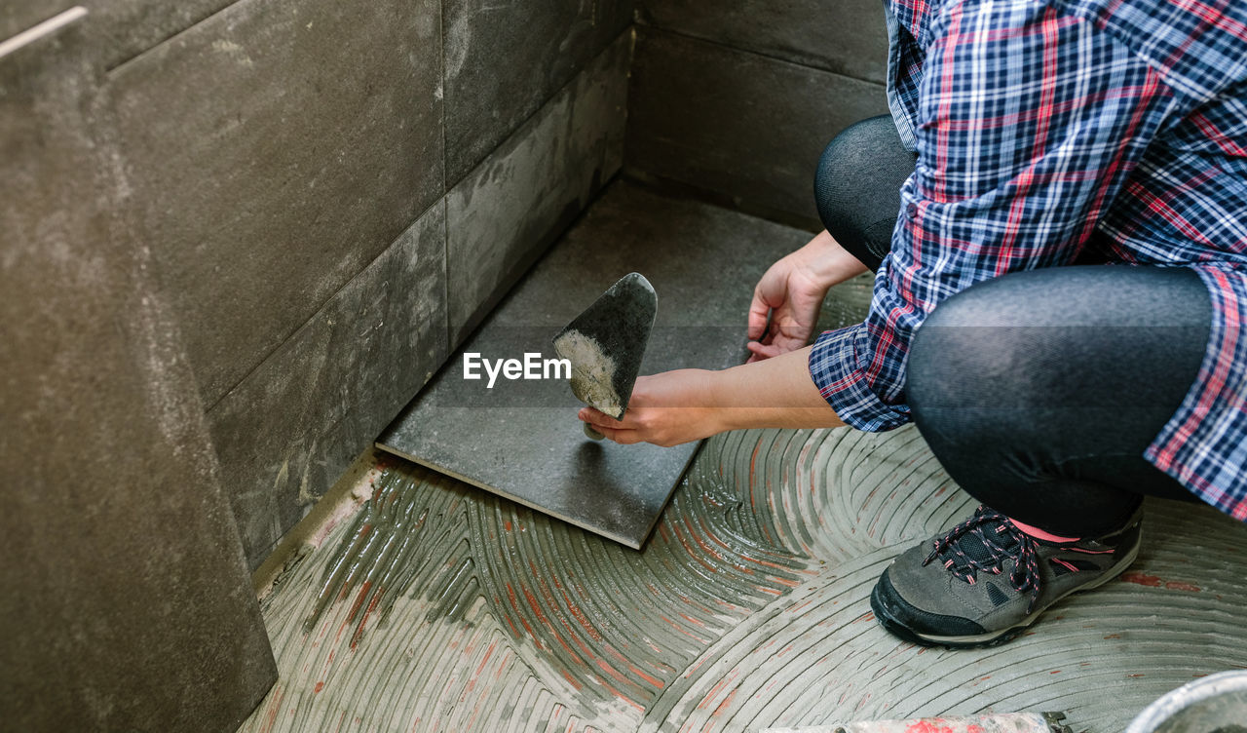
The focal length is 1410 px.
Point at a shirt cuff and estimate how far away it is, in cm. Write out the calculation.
Position in the image: (850, 383)
Edges: (820, 335), (882, 430)
Size in the image = √((882 - 820)² + (430 - 335)²) = 113 px
Real size ≈ 9.9 cm
Distance from the camera = focal length · real size / size in the image = 1410 · 9.9 / 113 = 123.5 cm
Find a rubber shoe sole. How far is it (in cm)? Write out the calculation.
Position in the image: (990, 635)
Edges: (890, 633), (1138, 555)
Size in the image = √((1138 - 890)² + (633 - 555)²) = 260 px
Real size ≈ 25.1 cm
Distance from the camera = focal length · real size / size in the image = 1410 · 25.1 / 260 = 136.1 cm
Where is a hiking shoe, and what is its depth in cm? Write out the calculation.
Position in the image: (990, 581)
Edges: (873, 608), (1138, 546)
Size in the image = √((1138 - 873)² + (608 - 546)²) = 272 px
Real size ≈ 26.2 cm
Distance from the camera = focal length · real size / size in the image = 1410 · 26.2 / 272 = 135.8 cm
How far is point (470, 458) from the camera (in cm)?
149.1
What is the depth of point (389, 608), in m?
1.357
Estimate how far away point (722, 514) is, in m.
1.485
